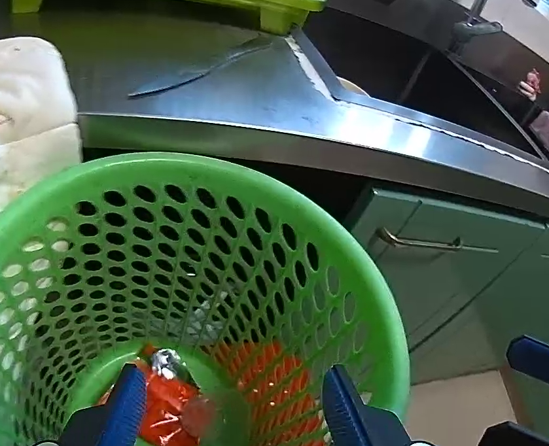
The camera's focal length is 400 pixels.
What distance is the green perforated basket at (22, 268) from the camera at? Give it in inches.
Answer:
8.7 inches or so.
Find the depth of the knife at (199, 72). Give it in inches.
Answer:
Depth: 12.8 inches.
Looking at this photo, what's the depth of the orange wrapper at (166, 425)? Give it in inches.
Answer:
Roughly 13.7 inches from the viewpoint.
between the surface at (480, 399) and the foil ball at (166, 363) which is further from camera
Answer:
The surface at (480, 399), I'd say.
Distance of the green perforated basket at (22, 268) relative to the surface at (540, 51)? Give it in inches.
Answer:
approx 47.3 inches
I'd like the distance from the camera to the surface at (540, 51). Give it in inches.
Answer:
33.4 inches from the camera.
